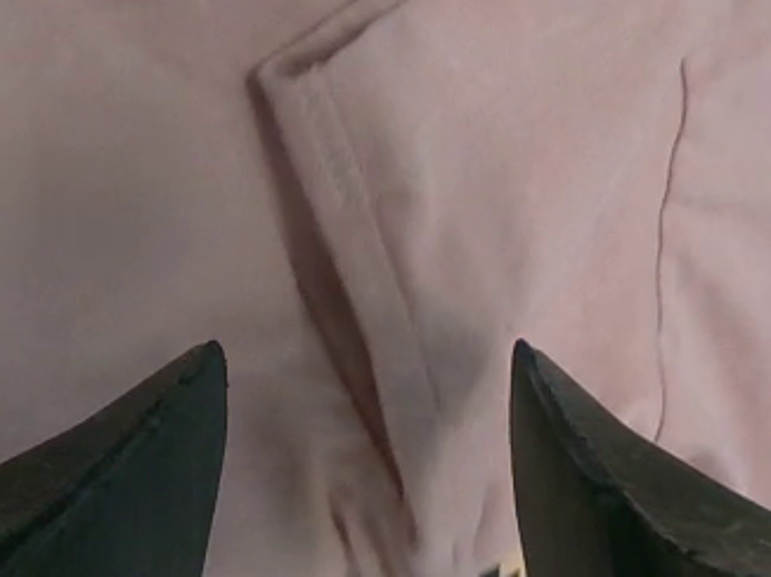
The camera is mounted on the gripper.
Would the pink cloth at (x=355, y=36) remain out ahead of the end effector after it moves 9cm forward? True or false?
false
